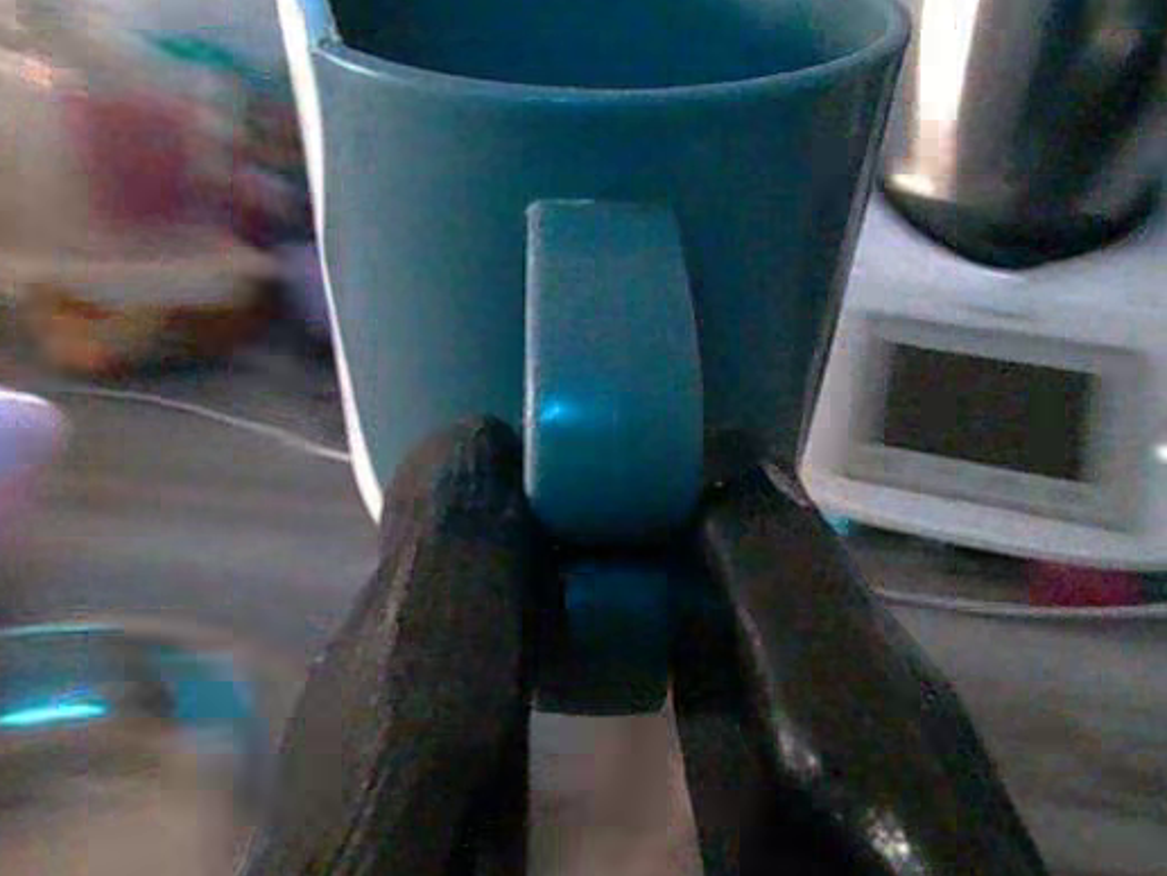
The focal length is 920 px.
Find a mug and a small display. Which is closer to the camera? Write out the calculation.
Mug: pixel (591, 155), depth ~ 9.3 cm
Small display: pixel (1003, 415), depth ~ 41.0 cm
Comparison: 9.3 < 41.0
Answer: mug
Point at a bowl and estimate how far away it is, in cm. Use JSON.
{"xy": [32, 800], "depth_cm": 24.2}
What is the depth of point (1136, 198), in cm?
40.5
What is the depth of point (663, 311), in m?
0.083
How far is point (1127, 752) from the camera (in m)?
0.301
